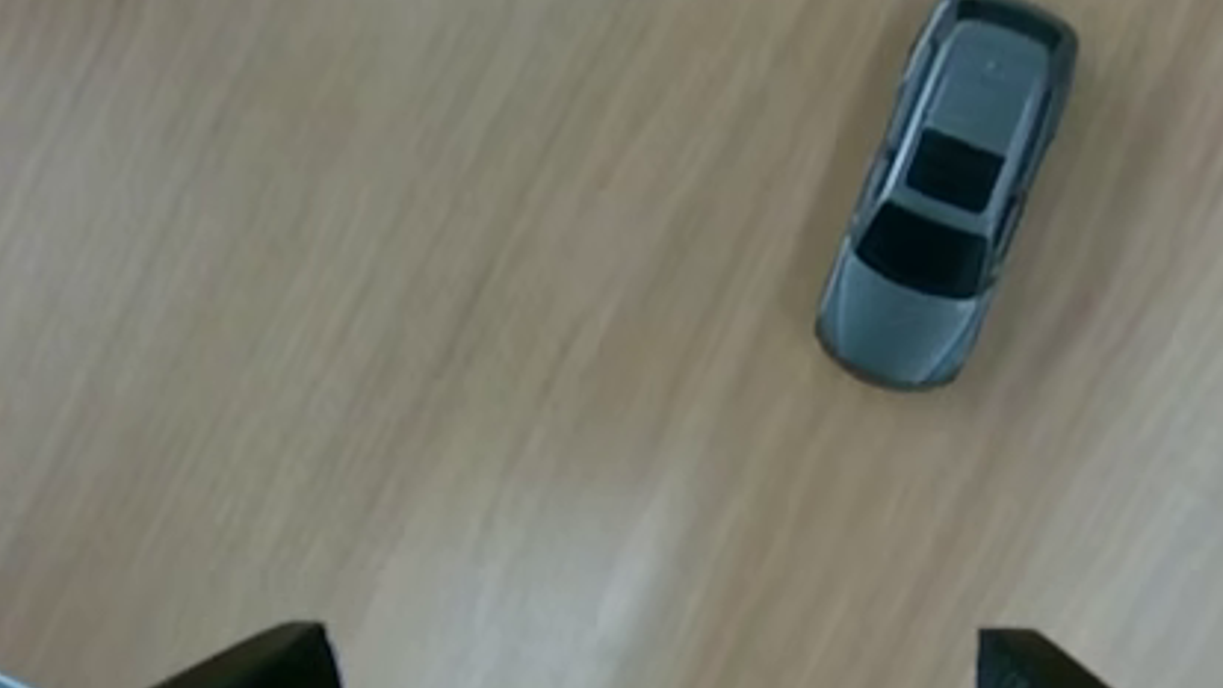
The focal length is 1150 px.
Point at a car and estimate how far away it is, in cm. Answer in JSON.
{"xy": [908, 293], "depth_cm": 18.9}
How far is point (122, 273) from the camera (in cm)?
20.6
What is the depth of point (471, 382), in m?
0.208
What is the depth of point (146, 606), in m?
0.212
